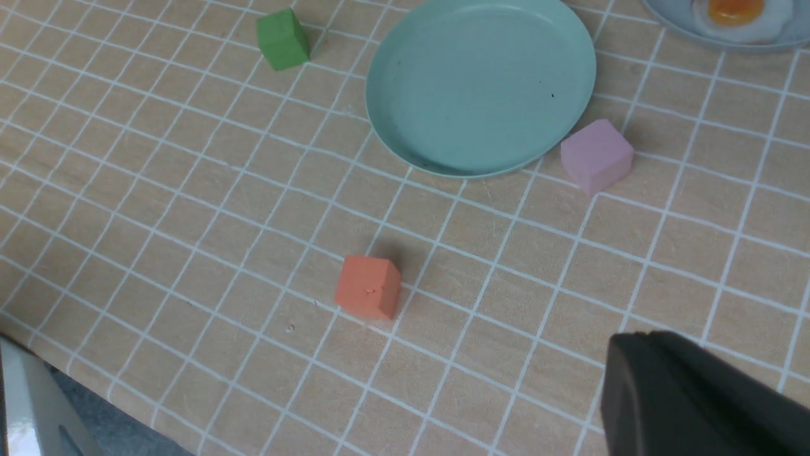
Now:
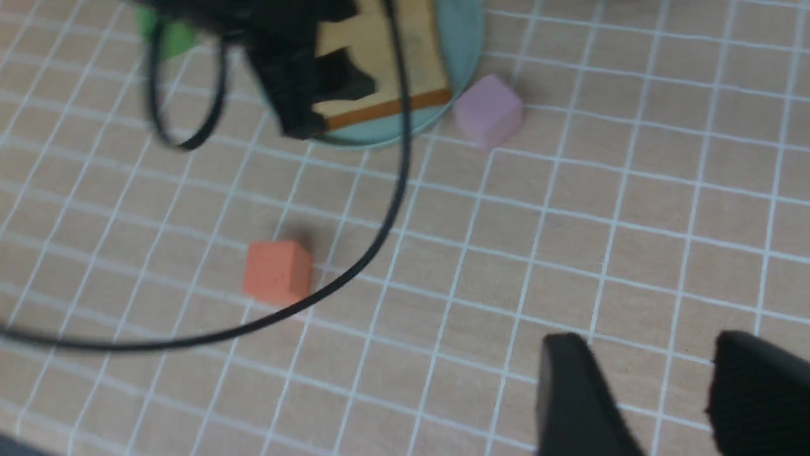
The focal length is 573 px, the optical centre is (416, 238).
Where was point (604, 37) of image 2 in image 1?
[724, 91]
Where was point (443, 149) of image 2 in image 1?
[543, 187]
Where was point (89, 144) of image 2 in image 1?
[205, 140]
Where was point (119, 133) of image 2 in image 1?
[233, 133]
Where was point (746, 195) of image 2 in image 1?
out of view
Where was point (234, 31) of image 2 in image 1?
moved
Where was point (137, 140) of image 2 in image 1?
[247, 144]
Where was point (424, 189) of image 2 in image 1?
[520, 225]
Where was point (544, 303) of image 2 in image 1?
hidden
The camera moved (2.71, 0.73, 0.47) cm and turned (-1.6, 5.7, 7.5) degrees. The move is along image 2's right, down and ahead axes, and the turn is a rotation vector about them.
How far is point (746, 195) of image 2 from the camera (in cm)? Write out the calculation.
Same point in image 1: out of view, so can't triangulate
Estimated depth ≈ 38.8 cm
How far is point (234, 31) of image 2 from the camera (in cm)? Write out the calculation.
Same point in image 1: it moved, so can't triangulate
Estimated depth ≈ 29.2 cm
